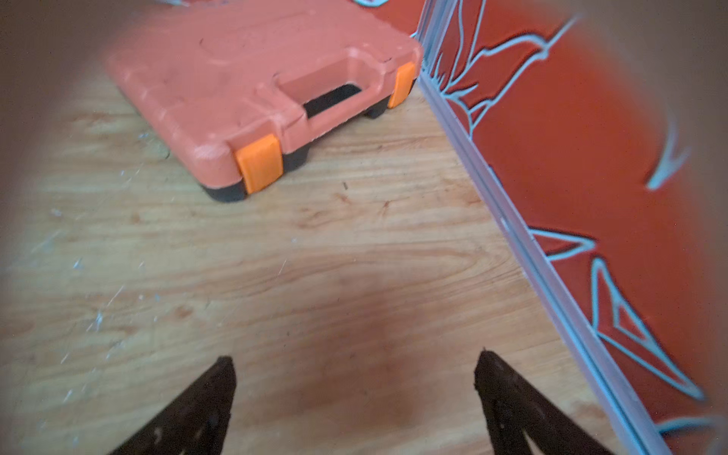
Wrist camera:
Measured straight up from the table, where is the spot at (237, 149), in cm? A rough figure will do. 5 cm
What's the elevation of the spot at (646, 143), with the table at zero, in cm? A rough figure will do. 8 cm
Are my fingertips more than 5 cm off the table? yes
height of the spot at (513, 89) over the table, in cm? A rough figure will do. 4 cm
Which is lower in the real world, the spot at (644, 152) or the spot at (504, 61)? the spot at (504, 61)
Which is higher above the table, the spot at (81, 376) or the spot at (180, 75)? the spot at (180, 75)
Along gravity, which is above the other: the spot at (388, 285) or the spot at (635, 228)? the spot at (635, 228)
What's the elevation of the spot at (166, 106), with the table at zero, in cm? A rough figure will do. 6 cm
